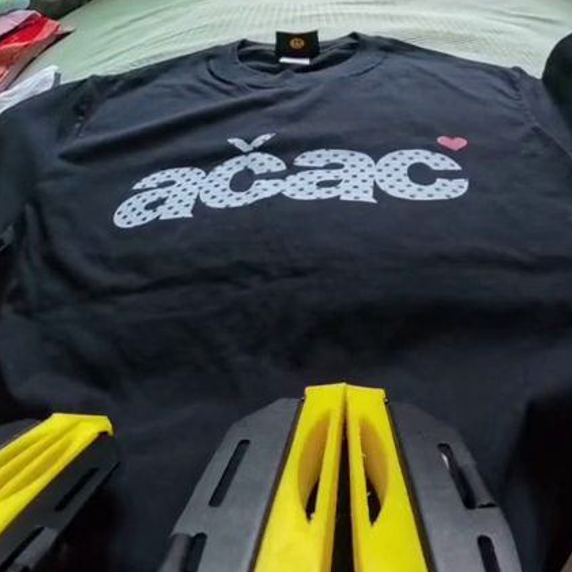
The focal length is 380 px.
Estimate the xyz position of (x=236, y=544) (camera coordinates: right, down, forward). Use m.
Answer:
(-0.011, 0.048, 0.062)

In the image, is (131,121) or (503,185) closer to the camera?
(503,185)

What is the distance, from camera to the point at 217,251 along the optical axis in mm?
292

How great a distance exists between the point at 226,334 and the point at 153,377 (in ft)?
0.189

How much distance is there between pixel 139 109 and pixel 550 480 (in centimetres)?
54.0

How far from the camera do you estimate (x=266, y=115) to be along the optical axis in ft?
1.307

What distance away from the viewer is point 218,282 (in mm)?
275

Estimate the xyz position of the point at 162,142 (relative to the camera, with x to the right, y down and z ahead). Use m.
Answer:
(-0.128, -0.153, 0.393)

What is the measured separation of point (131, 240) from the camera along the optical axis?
12.46 inches

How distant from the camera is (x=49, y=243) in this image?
337 mm

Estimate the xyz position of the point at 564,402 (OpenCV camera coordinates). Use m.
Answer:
(0.169, 0.061, 0.184)

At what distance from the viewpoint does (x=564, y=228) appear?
26.3 centimetres

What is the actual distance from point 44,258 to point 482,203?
1.251 feet

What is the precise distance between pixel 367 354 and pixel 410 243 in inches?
3.69

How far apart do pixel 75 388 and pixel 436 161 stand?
0.345 meters

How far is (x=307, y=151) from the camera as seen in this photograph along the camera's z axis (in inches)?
13.93

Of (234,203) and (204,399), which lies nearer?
(204,399)

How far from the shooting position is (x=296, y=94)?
418 millimetres

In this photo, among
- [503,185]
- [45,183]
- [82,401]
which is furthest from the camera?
[45,183]

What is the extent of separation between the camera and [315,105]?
401mm

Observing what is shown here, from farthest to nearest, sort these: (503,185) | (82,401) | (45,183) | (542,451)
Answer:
(45,183), (503,185), (82,401), (542,451)

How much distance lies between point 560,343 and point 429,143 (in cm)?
22.2

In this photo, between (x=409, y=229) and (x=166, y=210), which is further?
(x=166, y=210)
